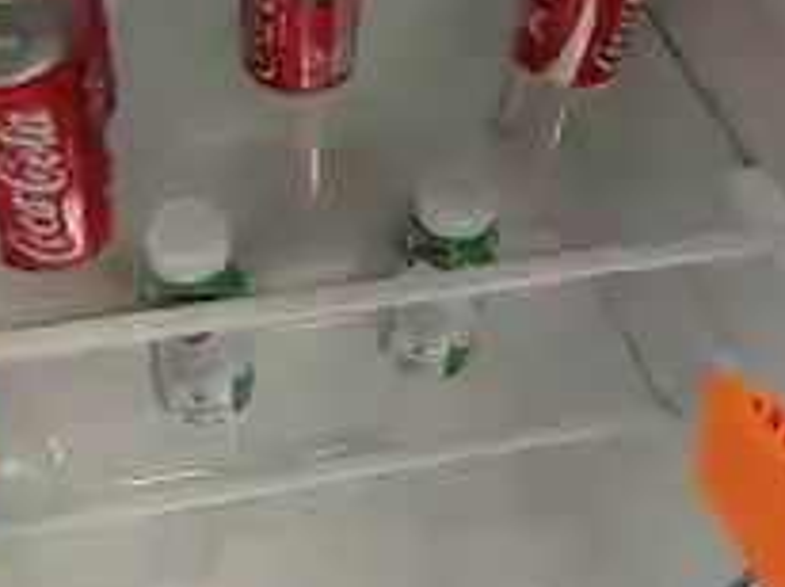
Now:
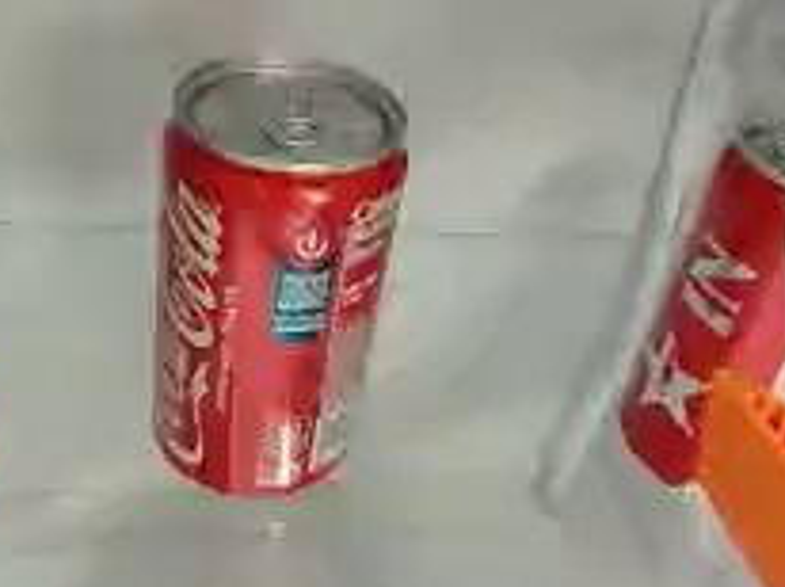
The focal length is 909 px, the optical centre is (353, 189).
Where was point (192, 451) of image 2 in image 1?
[268, 72]
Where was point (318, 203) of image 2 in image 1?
out of view
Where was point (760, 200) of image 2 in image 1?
out of view
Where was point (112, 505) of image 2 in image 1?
[209, 150]
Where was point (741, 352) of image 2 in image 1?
out of view
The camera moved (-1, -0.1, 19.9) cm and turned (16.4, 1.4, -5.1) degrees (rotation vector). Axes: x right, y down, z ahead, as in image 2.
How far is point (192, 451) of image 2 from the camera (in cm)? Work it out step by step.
Match in image 1: (268, 72)
Lens distortion: small
Corrected for the turn = (268, 72) rotated by (-16.4, -1.4, 5.1) degrees = (244, 326)
Disparity in y = 326 - 451 = -125 px
Pixels from centre = 326 - 189 = 137 px
Depth = (focal length × move down - pixels from centre × move ahead) / disparity = (909 × (-0.1) - 137 × 19.9) / (-125) = (-90.9 - 2726.3) / (-125) = -2817.2 / (-125) = 22.5 cm
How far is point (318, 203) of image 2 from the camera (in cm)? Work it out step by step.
Match in image 1: out of view, so can't triangulate
Estimated depth ≈ 19.2 cm
